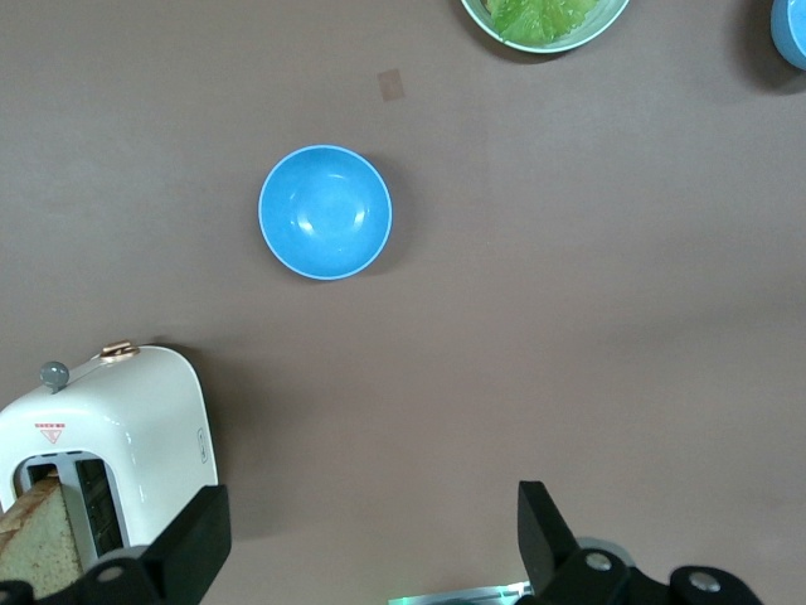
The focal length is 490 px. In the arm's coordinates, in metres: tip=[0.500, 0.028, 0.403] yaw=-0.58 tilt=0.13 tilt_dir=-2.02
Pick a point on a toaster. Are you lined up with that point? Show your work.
Toaster: at (113, 440)
Going straight down, the gripper lands at: (391, 285)
Error right in the picture ≈ -0.244 m
Error up in the picture ≈ -0.102 m
Picture right, in the arm's axes = (cos(yaw), sin(yaw)) = (cos(-0.58), sin(-0.58)) = (0.836, -0.548)
Picture up, in the arm's axes = (-sin(yaw), cos(yaw)) = (0.548, 0.836)
Move = error right × picture right + error up × picture up = -0.244 × (0.836, -0.548) + (-0.102) × (0.548, 0.836) = (-0.260, 0.048) m
Target = tip + move = (0.500, 0.028) + (-0.260, 0.048) = (0.240, 0.076) m
Length of the move = √((-0.260)² + 0.048²) = 0.264 m
Lined up (within 0.02 m)? 0.264 ≥ 0.02, so no
